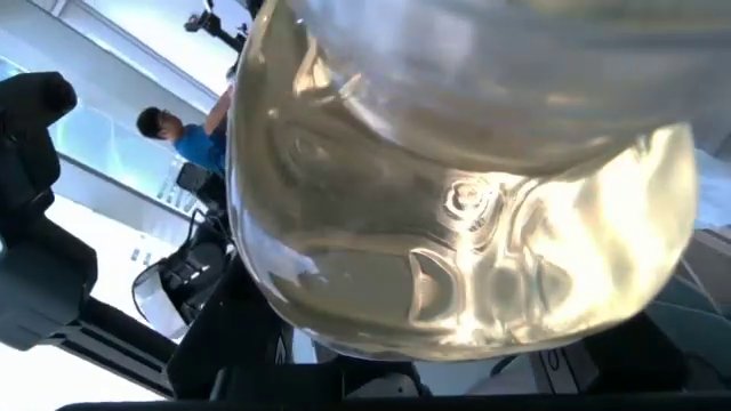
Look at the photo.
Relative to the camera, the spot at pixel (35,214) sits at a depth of 0.26 m.
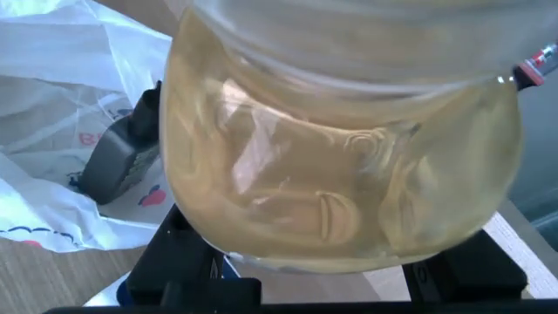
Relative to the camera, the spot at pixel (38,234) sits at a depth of 0.23 m.
